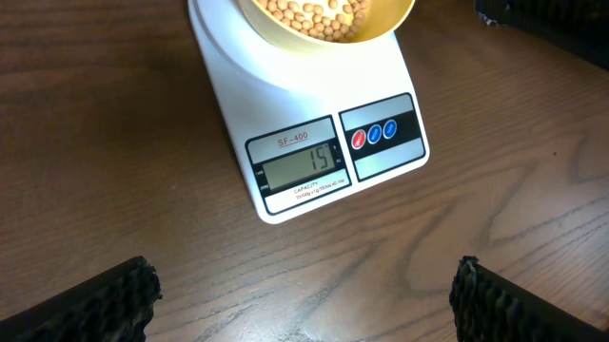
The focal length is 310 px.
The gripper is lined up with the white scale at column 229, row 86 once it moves 5.2 cm to the left and 3.2 cm up.
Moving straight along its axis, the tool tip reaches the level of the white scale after 14.1 cm.
